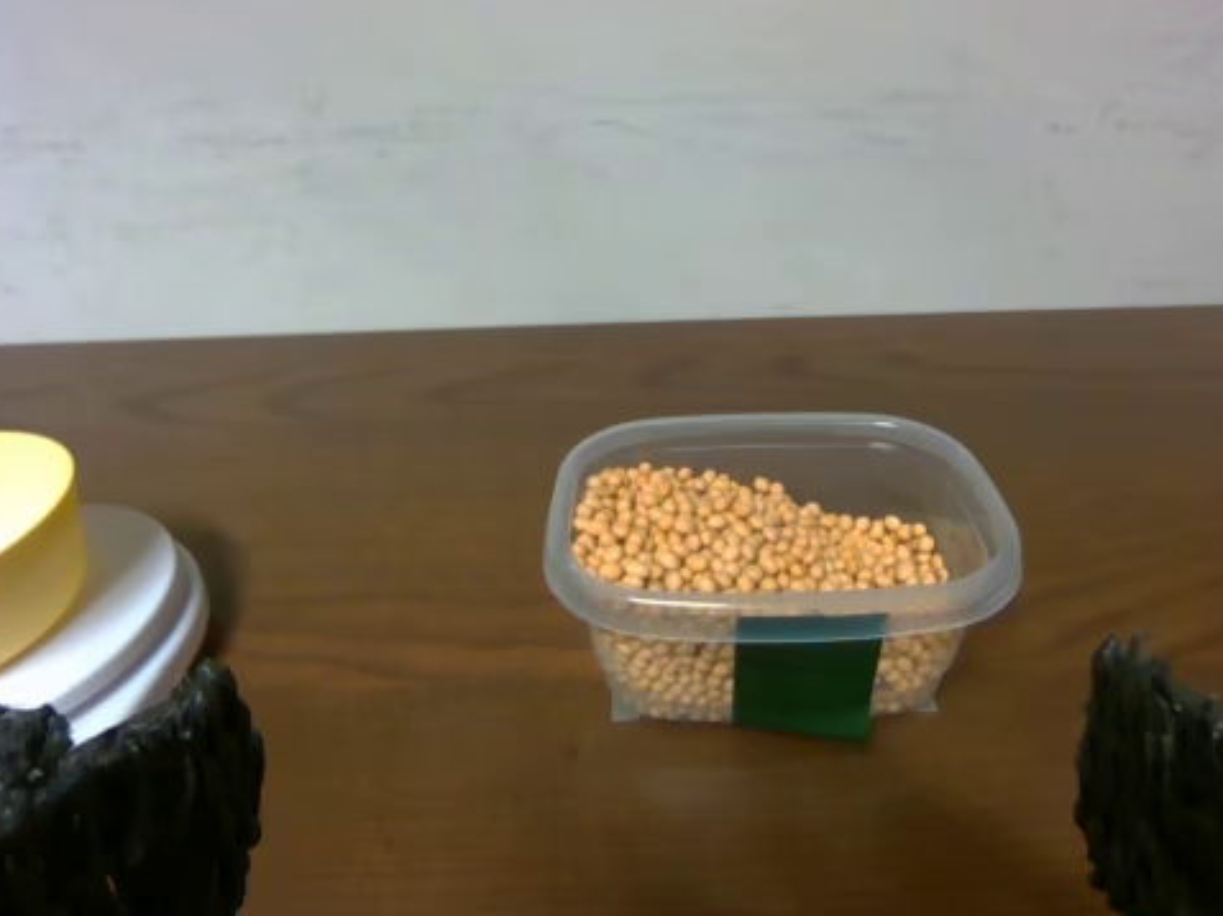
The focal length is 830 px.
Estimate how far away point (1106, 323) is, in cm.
58.7
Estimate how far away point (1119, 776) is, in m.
0.082
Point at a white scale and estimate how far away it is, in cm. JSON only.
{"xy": [106, 663], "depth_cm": 28.4}
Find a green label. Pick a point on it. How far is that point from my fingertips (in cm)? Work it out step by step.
Where the fingertips would meet: at (651, 756), depth ≈ 9.5 cm
Green label: at (804, 681), depth ≈ 26.8 cm
Forward = object depth − fingertip depth = 26.8 − 9.5 = 17.3 cm
Right of the fingertips ≈ 4.9 cm
Down from the fingertips ≈ 4.0 cm
Straight-line distance = √(forward² + right² + down²) = √(17.3² + 4.9² + 4.0²) = 18.4 cm
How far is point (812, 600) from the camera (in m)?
0.248
